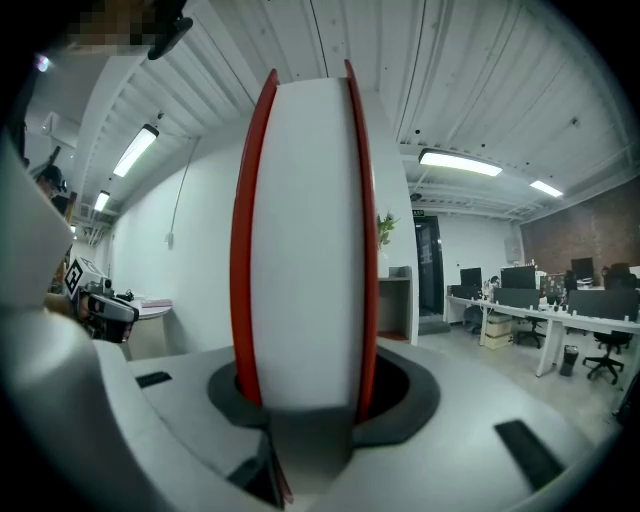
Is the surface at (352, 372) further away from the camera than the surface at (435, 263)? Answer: Nope.
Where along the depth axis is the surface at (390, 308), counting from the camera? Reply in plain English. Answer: Estimated at 693 mm.
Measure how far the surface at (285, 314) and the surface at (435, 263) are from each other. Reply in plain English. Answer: The distance is about 4100 mm.
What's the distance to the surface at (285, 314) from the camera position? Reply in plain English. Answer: Roughly 53 mm.
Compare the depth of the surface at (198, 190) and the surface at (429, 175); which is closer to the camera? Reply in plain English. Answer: Looks like the surface at (198, 190).
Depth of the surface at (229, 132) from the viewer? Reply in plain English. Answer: Around 1107 mm.
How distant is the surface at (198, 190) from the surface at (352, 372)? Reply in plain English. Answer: 1614 mm or so.
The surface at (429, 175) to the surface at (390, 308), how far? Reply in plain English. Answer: It comes to 2492 mm.
